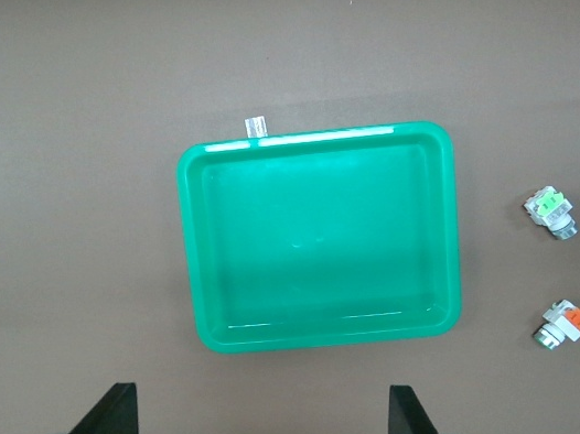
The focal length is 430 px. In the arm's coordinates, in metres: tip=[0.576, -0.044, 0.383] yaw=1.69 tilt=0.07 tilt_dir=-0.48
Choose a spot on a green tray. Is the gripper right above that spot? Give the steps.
Green tray: pixel (191, 250)
Going straight down, the gripper lands at: (294, 237)
Gap right in the image ≈ -0.126 m
Gap up in the image ≈ -0.009 m
Image right, in the arm's axes = (cos(yaw), sin(yaw)) = (cos(1.69), sin(1.69)) = (-0.119, 0.993)
Image up, in the arm's axes = (-sin(yaw), cos(yaw)) = (-0.993, -0.119)
Move = gap right · image right + gap up · image up = -0.126 · (-0.119, 0.993) + (-0.009) · (-0.993, -0.119) = (0.024, -0.124) m
Target = tip + move = (0.576, -0.044) + (0.024, -0.124) = (0.600, -0.168) m
Distance to move = √(0.024² + (-0.124)²) = 0.126 m
Lined up (within 0.02 m)? 0.126 ≥ 0.02, so no
